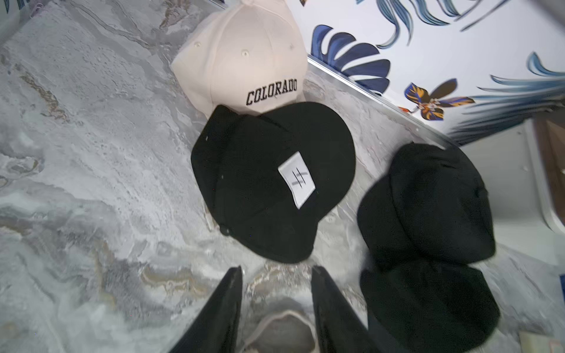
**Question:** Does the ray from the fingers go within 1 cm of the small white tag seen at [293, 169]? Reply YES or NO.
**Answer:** NO

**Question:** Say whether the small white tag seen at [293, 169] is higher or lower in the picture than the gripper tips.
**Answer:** higher

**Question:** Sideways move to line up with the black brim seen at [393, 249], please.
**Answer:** right by 18.7 cm

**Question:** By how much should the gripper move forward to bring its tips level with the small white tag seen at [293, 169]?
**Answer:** approx. 14.2 cm

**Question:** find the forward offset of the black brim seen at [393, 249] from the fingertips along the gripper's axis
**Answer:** approx. 16.8 cm

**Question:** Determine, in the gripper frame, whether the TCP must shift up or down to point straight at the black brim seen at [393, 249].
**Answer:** down

